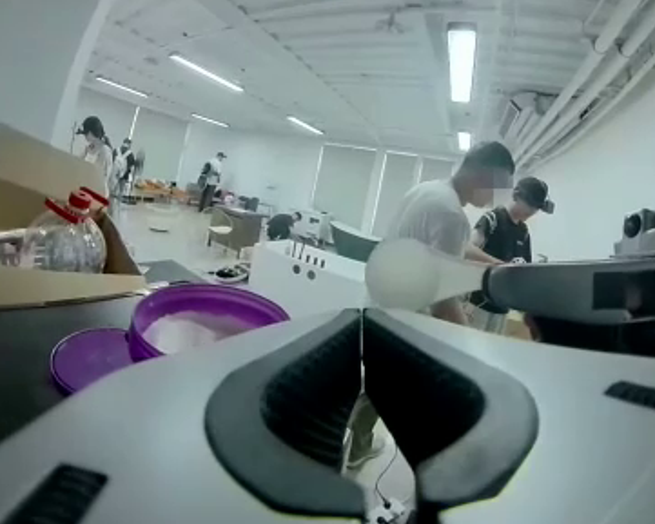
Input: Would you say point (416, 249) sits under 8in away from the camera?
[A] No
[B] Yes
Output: [B]
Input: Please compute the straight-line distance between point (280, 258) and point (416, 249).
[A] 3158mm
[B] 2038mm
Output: [A]
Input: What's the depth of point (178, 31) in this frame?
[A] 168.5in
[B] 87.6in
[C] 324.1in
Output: [B]
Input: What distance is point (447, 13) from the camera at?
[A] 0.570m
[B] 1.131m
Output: [B]
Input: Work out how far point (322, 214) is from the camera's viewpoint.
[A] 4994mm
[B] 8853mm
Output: [A]
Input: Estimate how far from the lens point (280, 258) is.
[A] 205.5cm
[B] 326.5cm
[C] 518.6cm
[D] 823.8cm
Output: [B]
